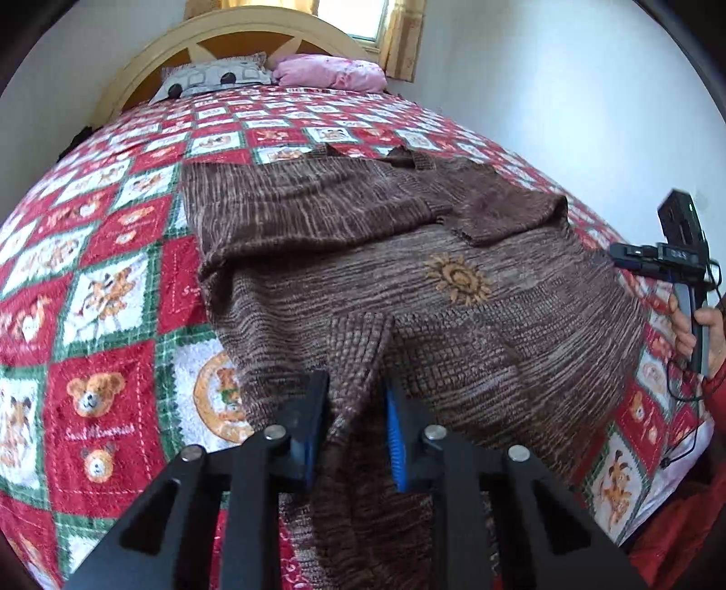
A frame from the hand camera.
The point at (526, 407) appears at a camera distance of 13 centimetres.
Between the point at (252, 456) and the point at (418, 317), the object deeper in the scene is the point at (418, 317).
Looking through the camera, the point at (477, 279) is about 19 centimetres away.
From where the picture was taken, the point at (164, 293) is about 15 centimetres away.
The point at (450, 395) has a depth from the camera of 13 centimetres.
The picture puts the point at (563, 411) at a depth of 13 centimetres.
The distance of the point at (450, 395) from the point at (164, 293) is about 18 centimetres.
